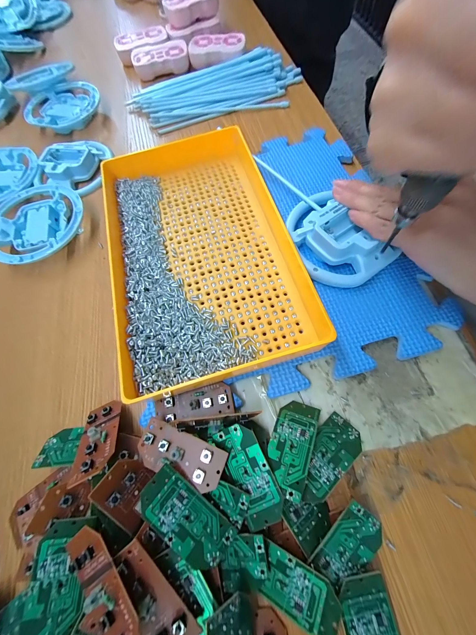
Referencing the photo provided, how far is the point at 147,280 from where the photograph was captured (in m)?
0.205

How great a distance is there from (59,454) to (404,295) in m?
0.303

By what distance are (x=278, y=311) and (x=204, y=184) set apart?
0.167 m

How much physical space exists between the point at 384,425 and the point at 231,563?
0.450 feet

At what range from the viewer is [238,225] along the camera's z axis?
231 millimetres

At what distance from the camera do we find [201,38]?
1.228 feet

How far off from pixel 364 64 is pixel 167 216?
248.6 centimetres

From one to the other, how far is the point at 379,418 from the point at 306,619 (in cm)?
12.3

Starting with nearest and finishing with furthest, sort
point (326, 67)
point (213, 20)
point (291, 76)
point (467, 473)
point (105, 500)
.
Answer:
point (105, 500) → point (467, 473) → point (291, 76) → point (213, 20) → point (326, 67)

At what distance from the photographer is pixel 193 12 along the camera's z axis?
0.382 m

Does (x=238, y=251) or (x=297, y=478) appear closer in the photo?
(x=297, y=478)

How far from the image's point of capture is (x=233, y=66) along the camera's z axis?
335 mm

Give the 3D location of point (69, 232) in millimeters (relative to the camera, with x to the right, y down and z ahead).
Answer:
(-178, -90, 246)

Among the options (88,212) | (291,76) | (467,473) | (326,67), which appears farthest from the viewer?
(326,67)

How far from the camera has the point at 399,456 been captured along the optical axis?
169mm

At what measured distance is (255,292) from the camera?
20.3 cm

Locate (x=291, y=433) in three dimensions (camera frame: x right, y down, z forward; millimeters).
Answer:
(38, 83, 170)

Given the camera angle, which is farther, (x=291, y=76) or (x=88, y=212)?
(x=291, y=76)

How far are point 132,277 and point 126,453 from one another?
138 mm

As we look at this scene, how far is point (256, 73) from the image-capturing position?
0.333 meters

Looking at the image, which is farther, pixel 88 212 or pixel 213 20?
pixel 213 20

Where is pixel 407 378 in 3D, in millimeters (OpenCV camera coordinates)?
(134, 48, 187)

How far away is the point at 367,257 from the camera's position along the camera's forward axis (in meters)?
0.201
